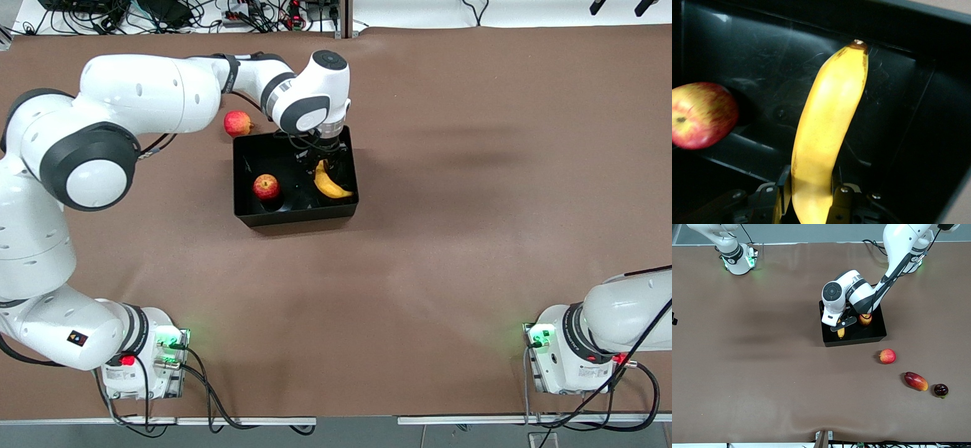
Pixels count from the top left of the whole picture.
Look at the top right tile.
Taking depth into account, the point at x=884, y=123 and the point at x=884, y=83 are 2 inches apart.
Relative to the camera, the point at x=908, y=139 sits at a depth of 8 inches.
As far as I can tell, the apple at x=700, y=114 is 7 inches from the camera.
The box floor at x=765, y=61 is at a depth of 9 inches.
From the camera's viewpoint, the farther of the point at x=689, y=119 and the yellow banana at x=830, y=131 is the point at x=689, y=119.
From the viewpoint of this photo, the point at x=820, y=205 is 6 inches away.
The picture puts the point at x=803, y=39 at a depth of 8 inches.
